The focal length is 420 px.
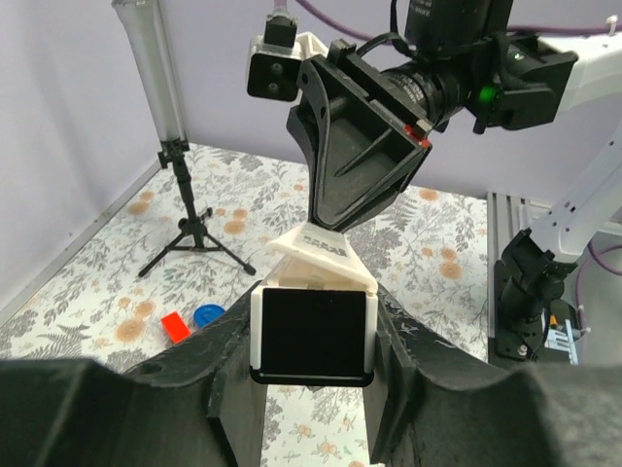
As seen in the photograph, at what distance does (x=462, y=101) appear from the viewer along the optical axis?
328mm

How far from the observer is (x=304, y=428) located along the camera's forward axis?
524 millimetres

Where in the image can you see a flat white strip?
[323, 248]

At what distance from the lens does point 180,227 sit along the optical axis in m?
0.71

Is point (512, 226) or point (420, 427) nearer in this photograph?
point (420, 427)

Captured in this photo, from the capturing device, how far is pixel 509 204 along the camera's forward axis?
86.4 cm

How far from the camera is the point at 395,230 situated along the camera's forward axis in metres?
0.80

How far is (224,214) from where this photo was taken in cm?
82.6

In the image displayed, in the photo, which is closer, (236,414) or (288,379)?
(236,414)

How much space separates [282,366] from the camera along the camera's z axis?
0.10 meters

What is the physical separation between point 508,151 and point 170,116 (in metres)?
0.64

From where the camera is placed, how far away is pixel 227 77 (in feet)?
2.96

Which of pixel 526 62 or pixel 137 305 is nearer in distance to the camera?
pixel 526 62

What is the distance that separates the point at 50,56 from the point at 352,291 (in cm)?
74.7

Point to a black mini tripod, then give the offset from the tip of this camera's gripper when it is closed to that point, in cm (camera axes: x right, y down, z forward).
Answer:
(191, 220), offset (-19.8, -4.2, 54.4)

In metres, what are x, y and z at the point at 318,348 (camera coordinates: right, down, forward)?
(0.002, 0.027, 0.098)

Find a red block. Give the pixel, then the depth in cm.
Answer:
(175, 326), 60.5 cm

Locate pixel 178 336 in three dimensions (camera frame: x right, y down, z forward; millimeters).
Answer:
(-187, 145, 594)

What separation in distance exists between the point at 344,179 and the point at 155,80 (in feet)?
1.46

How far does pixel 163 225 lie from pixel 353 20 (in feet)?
1.68
